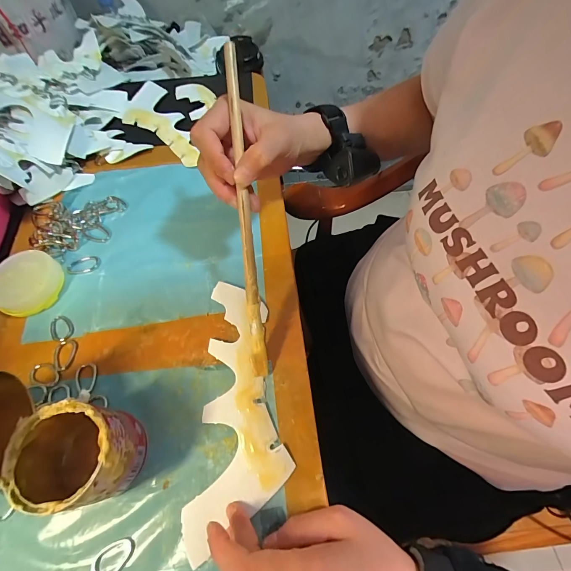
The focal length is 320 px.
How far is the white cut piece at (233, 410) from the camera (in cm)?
28.5
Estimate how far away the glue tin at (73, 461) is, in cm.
23.4
